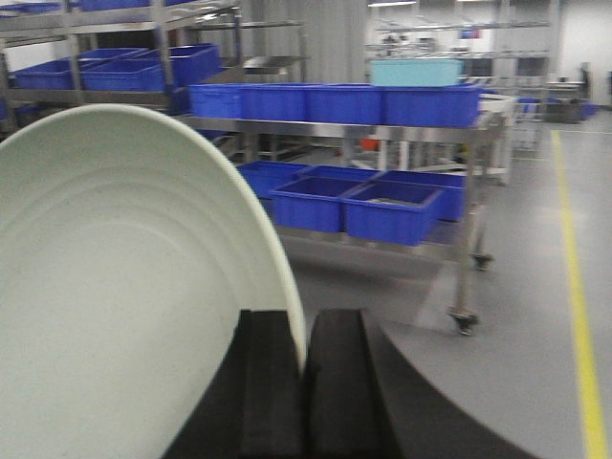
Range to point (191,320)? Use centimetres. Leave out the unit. 15.7
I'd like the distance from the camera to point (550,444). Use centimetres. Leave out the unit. 144.3
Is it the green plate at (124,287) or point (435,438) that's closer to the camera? point (435,438)
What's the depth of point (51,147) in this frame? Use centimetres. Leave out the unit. 16.9
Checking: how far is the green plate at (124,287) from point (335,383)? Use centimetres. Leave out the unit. 10.5
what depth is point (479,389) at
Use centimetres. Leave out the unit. 166.8
